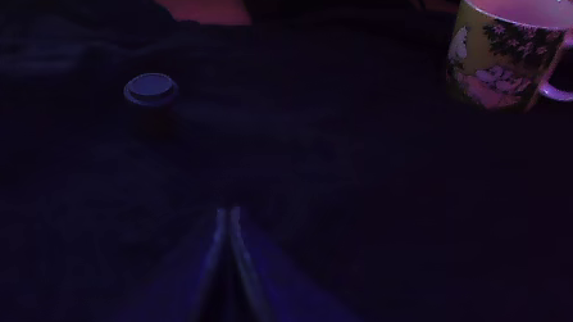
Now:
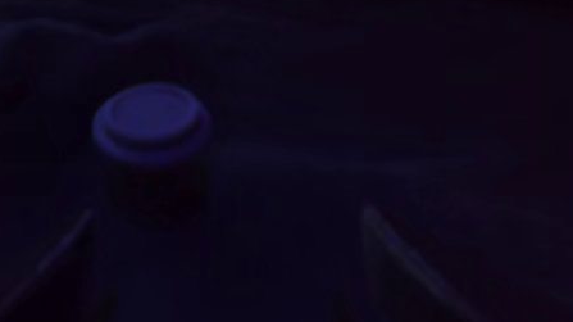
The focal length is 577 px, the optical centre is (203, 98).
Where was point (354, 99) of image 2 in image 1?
[264, 87]
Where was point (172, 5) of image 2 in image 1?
[166, 34]
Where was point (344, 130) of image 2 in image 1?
[254, 102]
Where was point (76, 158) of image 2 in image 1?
[112, 112]
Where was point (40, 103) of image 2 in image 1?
[94, 84]
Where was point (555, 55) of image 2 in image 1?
[389, 66]
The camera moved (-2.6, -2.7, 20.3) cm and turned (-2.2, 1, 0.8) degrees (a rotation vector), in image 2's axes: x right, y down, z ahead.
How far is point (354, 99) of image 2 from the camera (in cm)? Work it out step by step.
In image 1: (264, 87)
Lens distortion: small
Without the rotation = (264, 87) rotated by (2.2, -1, -0.8) degrees = (254, 64)
Disparity in x = 254 - 354 = -100 px
Pixels from centre = 254 - 203 = 51 px
Depth = (focal length * move right - pixels from centre * move ahead) / disparity = (577 * (-2.6) - 51 * 20.3) / (-100) = (-1500.2 - 1035.3) / (-100) = -2535.5 / (-100) = 25.4 cm
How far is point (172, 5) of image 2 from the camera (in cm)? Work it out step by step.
In image 1: (166, 34)
Lens distortion: small
Without the rotation = (166, 34) rotated by (2.2, -1, -0.8) degrees = (155, 12)
Disparity in x = 155 - 172 = -17 px
Pixels from centre = 155 - 203 = -48 px
Depth = (focal length * move right - pixels from centre * move ahead) / disparity = (577 * (-2.6) - (-48) * 20.3) / (-17) = (-1500.2 - (-974.4)) / (-17) = -525.8 / (-17) = 30.9 cm
